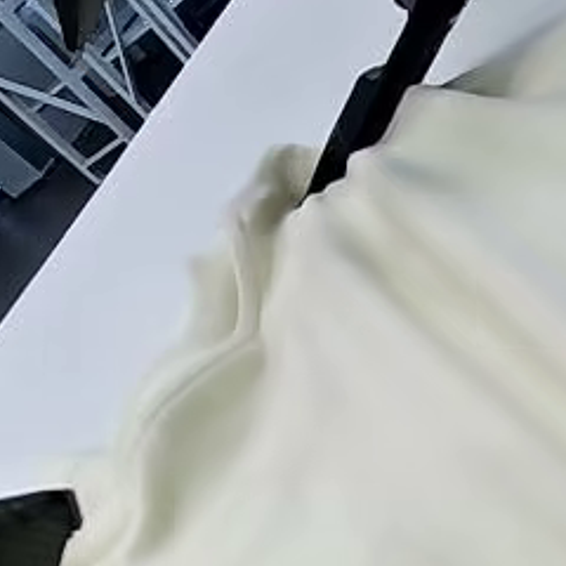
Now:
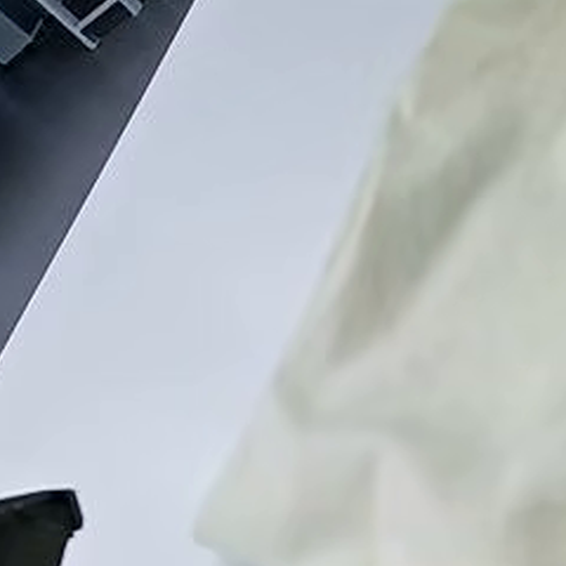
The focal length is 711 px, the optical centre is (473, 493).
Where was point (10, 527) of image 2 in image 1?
on the gripper
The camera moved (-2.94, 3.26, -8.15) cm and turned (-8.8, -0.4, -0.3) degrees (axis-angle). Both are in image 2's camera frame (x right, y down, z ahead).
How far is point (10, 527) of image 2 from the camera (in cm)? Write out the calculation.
Same point in image 1: it moves with the camera, so can't triangulate
Estimated depth ≈ 8.4 cm
